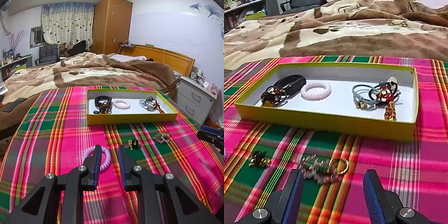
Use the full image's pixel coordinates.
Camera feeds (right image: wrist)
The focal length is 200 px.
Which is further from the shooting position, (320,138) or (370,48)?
(370,48)

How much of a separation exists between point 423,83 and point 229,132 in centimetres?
35.3

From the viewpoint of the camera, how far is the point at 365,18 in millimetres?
1062

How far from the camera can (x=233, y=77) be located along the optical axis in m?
0.485

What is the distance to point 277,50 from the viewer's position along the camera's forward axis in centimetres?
78.0

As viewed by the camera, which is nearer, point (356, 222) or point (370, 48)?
point (356, 222)

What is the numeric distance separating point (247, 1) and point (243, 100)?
256.6 cm

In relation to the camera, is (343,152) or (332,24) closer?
(343,152)

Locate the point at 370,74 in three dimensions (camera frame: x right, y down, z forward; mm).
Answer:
(63, -70, 360)

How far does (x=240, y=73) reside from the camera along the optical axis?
0.500 m

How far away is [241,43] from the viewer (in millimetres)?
962

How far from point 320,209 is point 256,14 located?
98.31 inches

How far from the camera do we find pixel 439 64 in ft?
1.318

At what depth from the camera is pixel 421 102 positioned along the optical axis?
298mm

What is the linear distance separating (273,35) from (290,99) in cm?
74.8

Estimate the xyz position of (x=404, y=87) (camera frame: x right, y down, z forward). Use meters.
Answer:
(0.121, -0.043, 0.335)

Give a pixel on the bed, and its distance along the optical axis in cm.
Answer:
(365,31), 81.2 cm

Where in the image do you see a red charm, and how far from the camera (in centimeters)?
(390, 105), 28.2 centimeters
